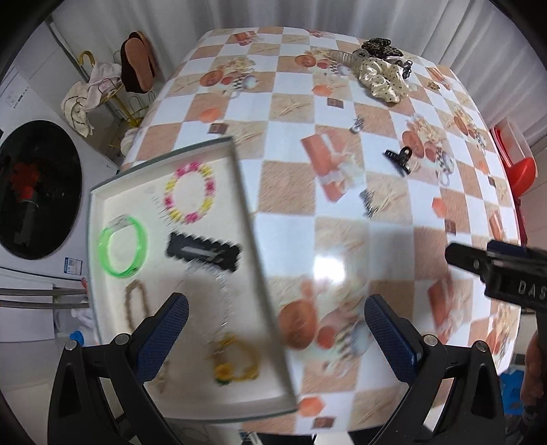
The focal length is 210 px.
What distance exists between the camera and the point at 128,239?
0.695ft

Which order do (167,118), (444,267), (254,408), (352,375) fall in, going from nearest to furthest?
1. (254,408)
2. (352,375)
3. (444,267)
4. (167,118)

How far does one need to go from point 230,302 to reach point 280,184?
0.137 m

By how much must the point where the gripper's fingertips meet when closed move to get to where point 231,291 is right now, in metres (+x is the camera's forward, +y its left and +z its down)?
(0.072, 0.044, 0.022)

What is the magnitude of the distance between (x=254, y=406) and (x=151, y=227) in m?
0.230

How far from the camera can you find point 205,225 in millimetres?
216

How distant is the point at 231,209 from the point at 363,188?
154 millimetres

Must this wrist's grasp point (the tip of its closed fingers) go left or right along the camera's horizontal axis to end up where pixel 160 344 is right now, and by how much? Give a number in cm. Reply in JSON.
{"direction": "left", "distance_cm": 5.0}

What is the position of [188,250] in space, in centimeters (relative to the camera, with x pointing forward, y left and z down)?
(20.4, 8.9, 1.7)

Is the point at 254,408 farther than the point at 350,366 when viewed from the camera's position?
No

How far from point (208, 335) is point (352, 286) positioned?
158mm

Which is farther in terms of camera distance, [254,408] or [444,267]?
[444,267]

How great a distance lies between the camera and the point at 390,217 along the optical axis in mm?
225

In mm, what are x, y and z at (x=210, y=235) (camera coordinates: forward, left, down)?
(214, 68, 2)

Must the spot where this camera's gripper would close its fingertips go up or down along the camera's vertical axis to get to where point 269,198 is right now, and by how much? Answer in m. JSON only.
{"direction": "up", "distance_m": 0.074}

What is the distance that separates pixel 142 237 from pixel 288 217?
0.548 feet

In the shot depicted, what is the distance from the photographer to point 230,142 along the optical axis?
0.212 meters

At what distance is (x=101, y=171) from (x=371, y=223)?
3.563 ft

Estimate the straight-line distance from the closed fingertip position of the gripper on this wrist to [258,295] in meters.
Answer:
0.078

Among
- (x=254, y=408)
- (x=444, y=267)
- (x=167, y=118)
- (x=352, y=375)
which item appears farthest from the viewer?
(x=167, y=118)

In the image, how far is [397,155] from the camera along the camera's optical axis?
231 mm

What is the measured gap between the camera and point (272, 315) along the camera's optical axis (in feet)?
0.650

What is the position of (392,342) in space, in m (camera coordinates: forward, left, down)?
(0.072, -0.050, 0.047)

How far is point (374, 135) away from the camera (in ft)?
0.826

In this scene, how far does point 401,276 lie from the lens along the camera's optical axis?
0.684ft

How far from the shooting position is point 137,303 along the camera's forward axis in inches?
7.69

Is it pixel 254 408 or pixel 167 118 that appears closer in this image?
pixel 254 408
